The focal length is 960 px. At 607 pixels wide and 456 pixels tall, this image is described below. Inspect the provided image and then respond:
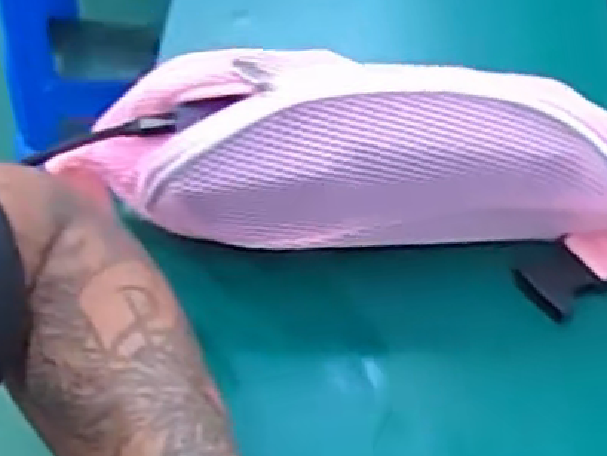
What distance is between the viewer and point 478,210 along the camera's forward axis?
481mm

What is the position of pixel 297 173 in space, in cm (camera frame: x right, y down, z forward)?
(-0.2, -2.6, 46.8)

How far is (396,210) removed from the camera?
479mm

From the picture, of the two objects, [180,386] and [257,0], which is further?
[257,0]

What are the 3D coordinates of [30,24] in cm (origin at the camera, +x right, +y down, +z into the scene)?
(-55.3, -41.1, 208.1)

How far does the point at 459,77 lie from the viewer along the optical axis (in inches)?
18.55

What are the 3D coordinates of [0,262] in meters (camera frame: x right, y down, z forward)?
(-0.120, 0.014, 0.399)

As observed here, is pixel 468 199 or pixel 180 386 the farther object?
pixel 468 199

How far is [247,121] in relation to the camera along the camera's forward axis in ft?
1.510

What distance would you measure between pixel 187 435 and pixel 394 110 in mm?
180

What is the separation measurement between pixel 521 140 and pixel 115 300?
0.656 feet

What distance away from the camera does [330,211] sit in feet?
1.573

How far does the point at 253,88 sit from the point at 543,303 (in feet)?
0.603

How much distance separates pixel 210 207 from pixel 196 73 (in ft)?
0.219

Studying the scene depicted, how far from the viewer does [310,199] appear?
47.6 cm

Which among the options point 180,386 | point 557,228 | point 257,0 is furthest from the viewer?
point 257,0

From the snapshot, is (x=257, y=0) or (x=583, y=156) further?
(x=257, y=0)

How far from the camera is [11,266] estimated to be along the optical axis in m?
0.401

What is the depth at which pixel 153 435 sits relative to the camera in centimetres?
37.7

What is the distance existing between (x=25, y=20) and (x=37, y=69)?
0.356 feet

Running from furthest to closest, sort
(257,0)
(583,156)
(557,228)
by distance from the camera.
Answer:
(257,0) → (557,228) → (583,156)

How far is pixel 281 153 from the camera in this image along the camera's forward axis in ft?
1.523

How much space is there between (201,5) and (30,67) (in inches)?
55.94
